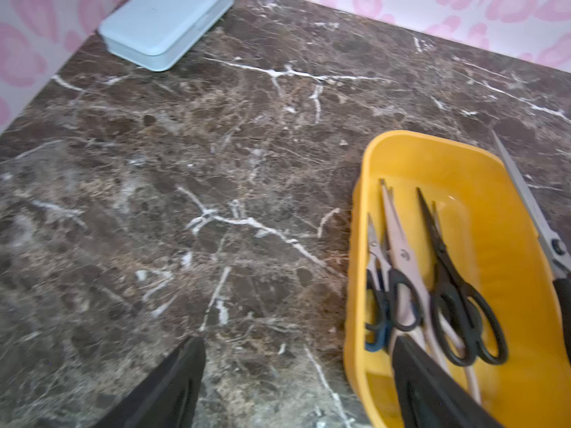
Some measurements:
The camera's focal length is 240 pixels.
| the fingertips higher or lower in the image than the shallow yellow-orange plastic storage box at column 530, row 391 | higher |
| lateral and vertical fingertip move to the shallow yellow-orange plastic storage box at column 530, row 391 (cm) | right by 18.2, down by 11.4 |
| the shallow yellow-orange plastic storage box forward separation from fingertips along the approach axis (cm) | 4.6 |
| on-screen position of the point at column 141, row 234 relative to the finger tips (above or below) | above |
